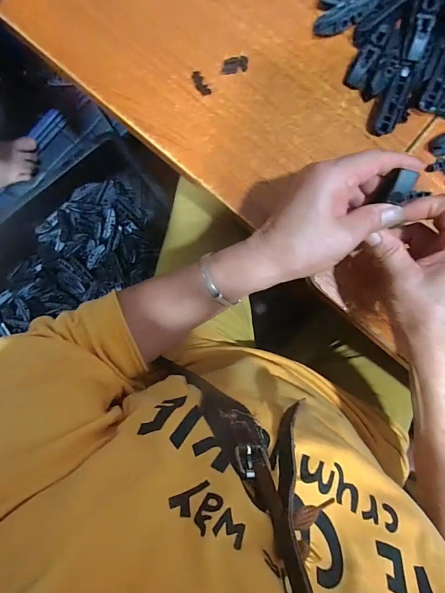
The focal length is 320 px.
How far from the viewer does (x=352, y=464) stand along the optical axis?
258 millimetres

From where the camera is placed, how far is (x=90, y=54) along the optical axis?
37.3cm

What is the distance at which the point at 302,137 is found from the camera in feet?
1.179

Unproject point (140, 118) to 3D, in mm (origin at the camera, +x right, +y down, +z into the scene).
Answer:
(-93, -202, 367)

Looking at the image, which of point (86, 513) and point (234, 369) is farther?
point (234, 369)

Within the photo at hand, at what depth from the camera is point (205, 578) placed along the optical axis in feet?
0.489

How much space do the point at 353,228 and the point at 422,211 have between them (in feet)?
0.250

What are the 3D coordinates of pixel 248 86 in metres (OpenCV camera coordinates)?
(0.029, -0.236, 0.362)

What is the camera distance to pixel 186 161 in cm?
36.4

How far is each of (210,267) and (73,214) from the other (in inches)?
23.53

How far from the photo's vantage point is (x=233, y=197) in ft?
1.179

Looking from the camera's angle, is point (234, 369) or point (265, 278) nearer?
point (265, 278)

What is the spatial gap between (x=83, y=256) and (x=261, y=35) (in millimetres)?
562

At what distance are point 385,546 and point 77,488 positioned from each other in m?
0.203

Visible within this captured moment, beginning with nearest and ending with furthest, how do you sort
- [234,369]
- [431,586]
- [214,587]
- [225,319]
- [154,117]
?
1. [214,587]
2. [431,586]
3. [234,369]
4. [154,117]
5. [225,319]

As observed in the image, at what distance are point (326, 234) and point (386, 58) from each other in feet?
0.811

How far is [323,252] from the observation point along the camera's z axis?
24.1 centimetres

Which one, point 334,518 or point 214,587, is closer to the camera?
point 214,587

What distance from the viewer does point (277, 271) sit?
251mm

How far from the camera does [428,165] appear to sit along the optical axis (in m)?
0.352

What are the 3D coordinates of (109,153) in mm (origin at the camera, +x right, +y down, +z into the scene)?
(-286, -361, 819)

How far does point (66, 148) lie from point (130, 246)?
284 millimetres

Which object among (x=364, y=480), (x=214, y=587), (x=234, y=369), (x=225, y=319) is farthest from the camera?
(x=225, y=319)
